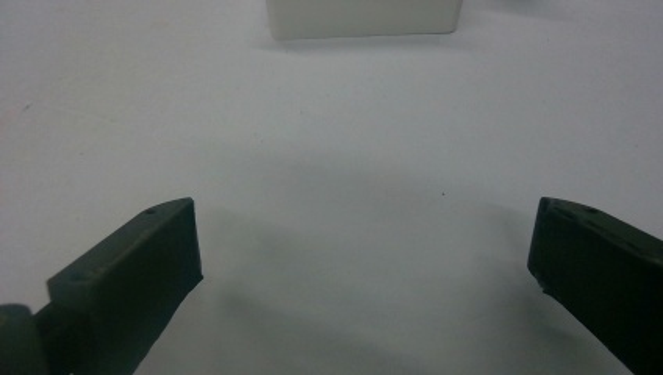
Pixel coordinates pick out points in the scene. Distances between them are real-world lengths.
the point at x=197, y=127 ↔ the point at x=330, y=177 distance:
6 centimeters
point-to-point distance the point at x=193, y=92–the point at x=527, y=153:
14 centimeters
extra depth of the point at x=193, y=92 over the point at x=505, y=330:
5 centimeters
the point at x=330, y=177 depth value:
12 centimeters
the point at x=238, y=157–the point at x=505, y=330 distance:
11 centimeters
